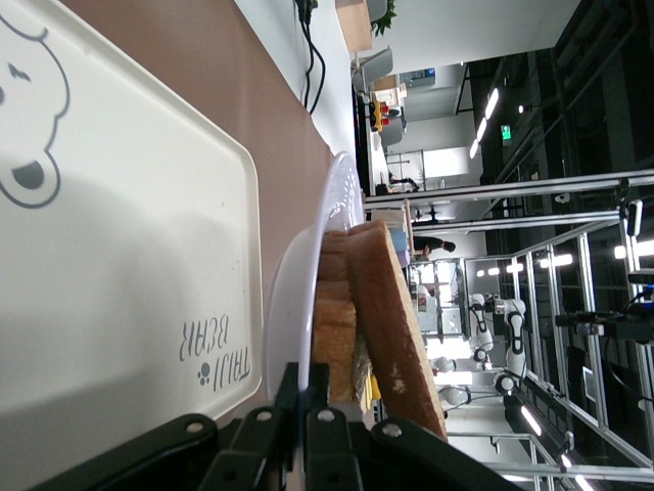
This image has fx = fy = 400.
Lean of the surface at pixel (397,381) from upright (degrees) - 14°
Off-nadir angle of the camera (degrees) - 77°
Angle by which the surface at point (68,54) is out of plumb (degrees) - 90°
